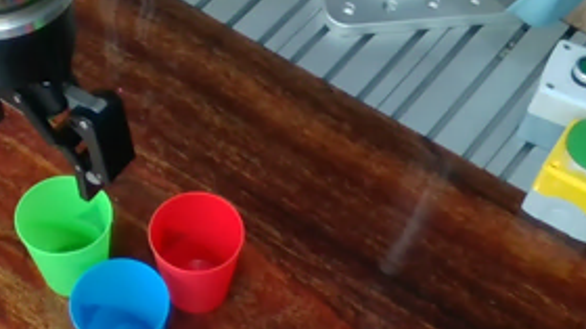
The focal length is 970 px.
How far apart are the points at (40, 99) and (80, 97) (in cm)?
2.6
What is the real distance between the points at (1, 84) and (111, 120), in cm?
6.5
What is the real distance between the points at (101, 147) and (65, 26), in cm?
7.2
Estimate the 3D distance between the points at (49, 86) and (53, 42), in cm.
3.1
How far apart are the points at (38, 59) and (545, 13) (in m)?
0.545
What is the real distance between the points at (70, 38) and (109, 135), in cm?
5.9
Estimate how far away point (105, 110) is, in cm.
54.6
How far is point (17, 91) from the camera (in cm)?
56.1
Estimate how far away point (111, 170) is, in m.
0.581
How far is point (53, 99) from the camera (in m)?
0.551
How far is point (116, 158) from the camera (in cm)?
58.4
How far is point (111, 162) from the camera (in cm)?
58.2
